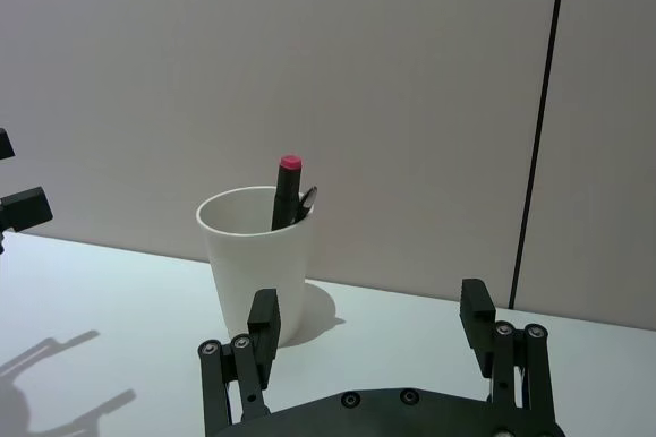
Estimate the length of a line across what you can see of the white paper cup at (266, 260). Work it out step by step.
True size ≈ 13.0 cm
Endpoints: (247, 188), (288, 339)
Size in the image = √((288 - 247)² + (339 - 188)²) = 156 px
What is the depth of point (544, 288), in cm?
39.9
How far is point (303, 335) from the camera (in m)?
0.379
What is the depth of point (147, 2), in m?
0.399
